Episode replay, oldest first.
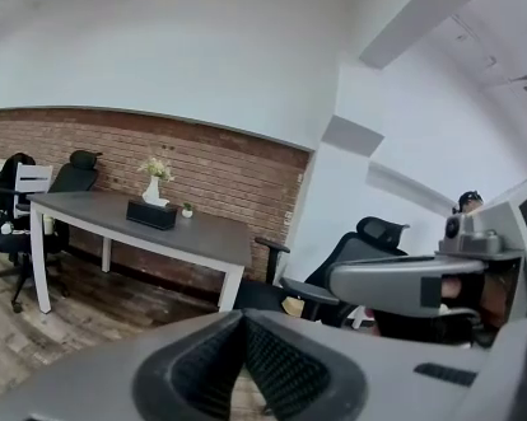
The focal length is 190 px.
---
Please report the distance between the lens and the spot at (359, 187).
1.38 metres
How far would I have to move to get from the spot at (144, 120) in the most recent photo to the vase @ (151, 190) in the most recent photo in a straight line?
0.65 metres
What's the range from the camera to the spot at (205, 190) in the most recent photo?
1.46 metres
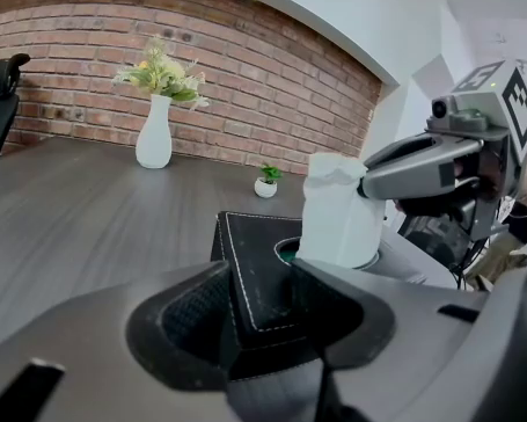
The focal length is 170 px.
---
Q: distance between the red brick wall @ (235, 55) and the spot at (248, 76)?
0.10 metres
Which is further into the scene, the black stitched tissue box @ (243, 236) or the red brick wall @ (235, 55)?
the red brick wall
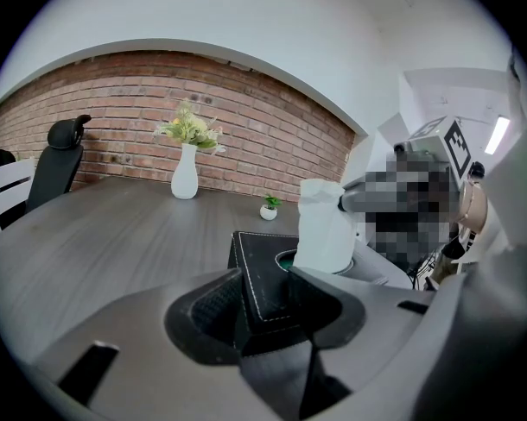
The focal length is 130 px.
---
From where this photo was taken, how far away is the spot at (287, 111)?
0.64 metres
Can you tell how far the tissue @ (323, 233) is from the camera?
0.12 metres
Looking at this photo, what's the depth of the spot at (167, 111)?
0.45 metres
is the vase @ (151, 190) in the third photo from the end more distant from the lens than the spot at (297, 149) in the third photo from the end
no
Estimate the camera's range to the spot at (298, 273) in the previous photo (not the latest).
0.10 metres
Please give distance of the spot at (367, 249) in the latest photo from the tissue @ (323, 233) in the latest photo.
0.51 metres
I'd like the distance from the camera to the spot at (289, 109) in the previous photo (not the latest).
0.69 metres
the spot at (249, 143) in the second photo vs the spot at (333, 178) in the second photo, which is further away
the spot at (249, 143) in the second photo
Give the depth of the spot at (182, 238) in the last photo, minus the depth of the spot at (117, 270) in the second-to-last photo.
0.09 metres
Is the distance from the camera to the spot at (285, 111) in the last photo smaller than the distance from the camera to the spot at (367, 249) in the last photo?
no
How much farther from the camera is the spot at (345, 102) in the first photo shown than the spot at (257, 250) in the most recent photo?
1.01 metres
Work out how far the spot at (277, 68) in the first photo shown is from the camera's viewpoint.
1.29 metres
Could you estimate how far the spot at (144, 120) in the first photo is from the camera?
1.34 metres
